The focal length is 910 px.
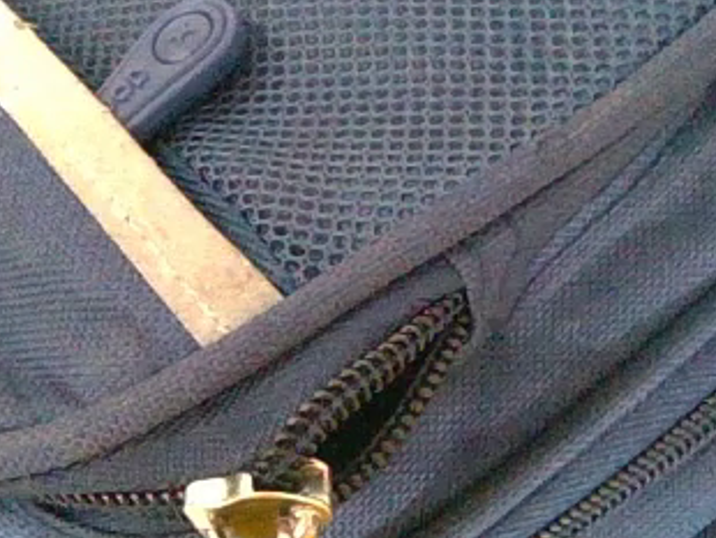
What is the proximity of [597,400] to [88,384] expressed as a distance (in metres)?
0.060

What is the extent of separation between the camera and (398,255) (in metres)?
0.095

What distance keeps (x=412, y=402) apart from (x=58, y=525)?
1.70 inches

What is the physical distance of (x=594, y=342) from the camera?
111 mm

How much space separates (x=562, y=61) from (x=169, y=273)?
0.170ft

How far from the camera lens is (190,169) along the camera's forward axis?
0.362 feet

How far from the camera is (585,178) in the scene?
0.105 metres

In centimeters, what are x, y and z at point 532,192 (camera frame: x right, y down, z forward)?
(1.9, -0.8, 10.0)

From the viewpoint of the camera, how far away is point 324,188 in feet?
0.344

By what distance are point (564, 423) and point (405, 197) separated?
34mm

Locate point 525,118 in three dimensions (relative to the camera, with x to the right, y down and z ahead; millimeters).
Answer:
(19, -17, 104)

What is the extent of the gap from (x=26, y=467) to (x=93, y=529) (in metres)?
0.013

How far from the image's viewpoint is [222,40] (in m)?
0.113

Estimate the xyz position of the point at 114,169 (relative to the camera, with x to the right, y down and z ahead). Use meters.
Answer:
(-0.030, -0.012, 0.111)

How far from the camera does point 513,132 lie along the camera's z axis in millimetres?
103

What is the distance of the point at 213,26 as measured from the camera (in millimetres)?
114

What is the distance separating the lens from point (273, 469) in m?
0.088

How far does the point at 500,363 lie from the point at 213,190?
0.129ft
